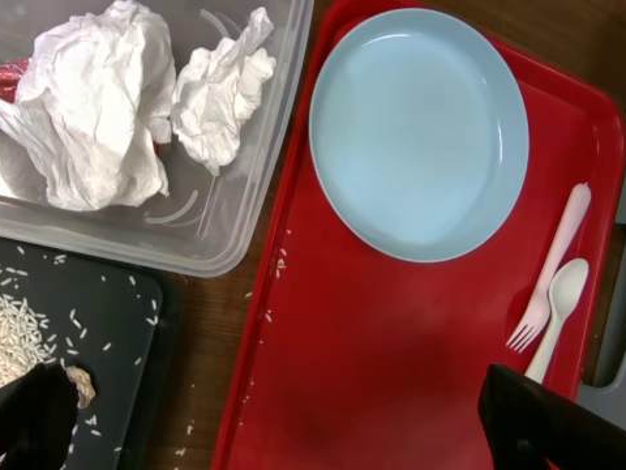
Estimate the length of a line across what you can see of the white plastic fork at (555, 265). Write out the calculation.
Actual span ≈ 15.5 cm
Opposite edges: (518, 352), (588, 189)
Span in the image = √((588 − 518)² + (352 − 189)²) = 177 px
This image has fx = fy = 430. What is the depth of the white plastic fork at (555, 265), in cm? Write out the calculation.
Depth = focal length × actual span ÷ span in the image = 430 × 15.5 ÷ 177 = 37.7 cm
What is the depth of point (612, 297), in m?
0.387
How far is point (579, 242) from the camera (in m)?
0.372
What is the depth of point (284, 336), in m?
0.302
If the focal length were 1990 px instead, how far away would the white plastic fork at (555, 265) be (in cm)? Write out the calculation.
Depth = focal length × actual span ÷ span in the image = 1990 × 15.5 ÷ 177 = 174.3 cm
